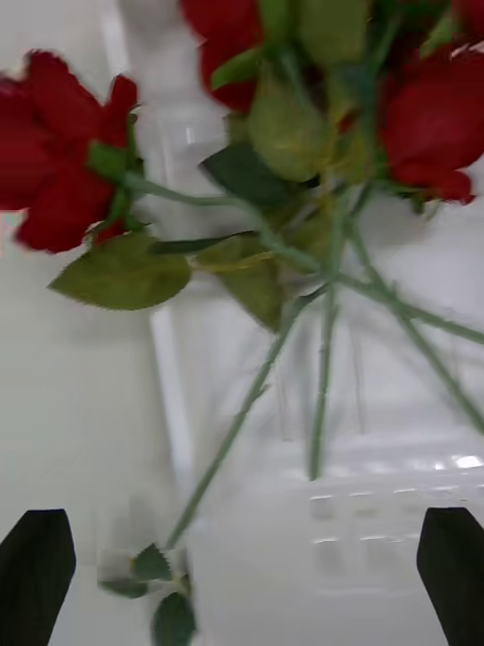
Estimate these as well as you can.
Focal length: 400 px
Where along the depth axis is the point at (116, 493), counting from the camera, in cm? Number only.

30

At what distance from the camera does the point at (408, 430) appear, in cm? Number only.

25

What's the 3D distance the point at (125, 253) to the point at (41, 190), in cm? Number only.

6

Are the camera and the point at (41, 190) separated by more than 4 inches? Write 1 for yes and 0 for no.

1

